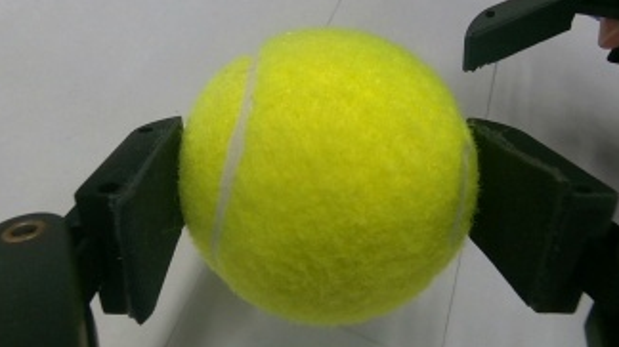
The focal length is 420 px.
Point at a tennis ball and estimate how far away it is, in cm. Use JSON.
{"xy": [327, 180], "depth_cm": 7.1}
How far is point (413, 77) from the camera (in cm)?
7.9
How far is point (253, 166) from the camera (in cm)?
7.4
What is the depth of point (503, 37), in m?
0.153
